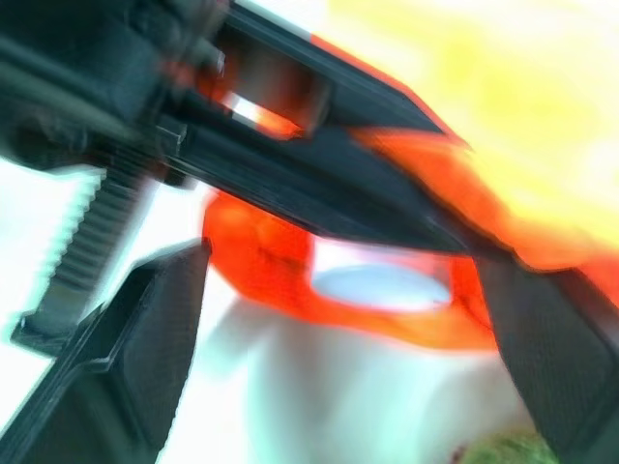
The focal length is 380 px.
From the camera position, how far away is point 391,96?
0.066 m

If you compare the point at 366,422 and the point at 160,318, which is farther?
the point at 366,422

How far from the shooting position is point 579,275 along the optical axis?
0.224 ft

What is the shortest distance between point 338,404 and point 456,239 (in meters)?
0.073

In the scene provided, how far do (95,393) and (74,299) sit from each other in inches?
0.92

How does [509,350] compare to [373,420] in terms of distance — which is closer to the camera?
[509,350]

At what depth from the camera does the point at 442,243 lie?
0.238 feet

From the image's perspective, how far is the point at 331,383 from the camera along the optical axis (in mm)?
122

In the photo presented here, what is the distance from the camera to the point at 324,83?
0.217 feet

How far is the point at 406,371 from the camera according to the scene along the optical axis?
0.121 meters

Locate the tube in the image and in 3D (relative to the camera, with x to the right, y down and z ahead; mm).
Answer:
(382, 284), at (20, 14, 97)

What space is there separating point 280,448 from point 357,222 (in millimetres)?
82

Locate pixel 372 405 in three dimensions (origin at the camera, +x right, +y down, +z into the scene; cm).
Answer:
(2.1, 5.4, 11.8)

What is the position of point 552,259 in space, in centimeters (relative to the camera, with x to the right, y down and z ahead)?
(4.5, 0.5, 6.8)

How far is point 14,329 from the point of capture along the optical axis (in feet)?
0.230

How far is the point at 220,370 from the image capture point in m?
0.126

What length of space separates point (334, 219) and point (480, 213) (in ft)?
0.086

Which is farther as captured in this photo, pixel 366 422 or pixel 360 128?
pixel 366 422
